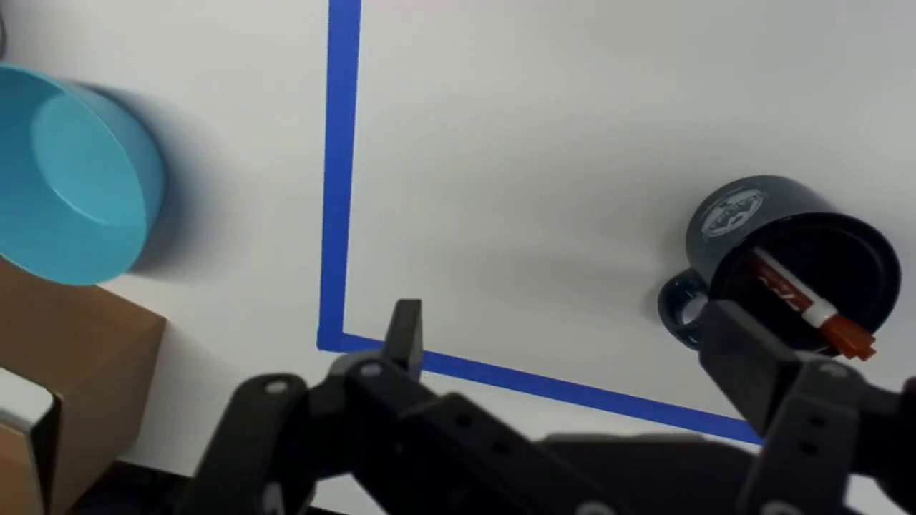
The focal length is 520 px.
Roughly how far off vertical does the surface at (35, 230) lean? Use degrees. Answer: approx. 25°
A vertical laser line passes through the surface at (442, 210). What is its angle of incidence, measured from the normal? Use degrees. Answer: approx. 0°
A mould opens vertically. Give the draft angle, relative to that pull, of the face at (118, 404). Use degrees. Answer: approx. 1°
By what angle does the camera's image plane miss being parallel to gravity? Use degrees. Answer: approx. 62°
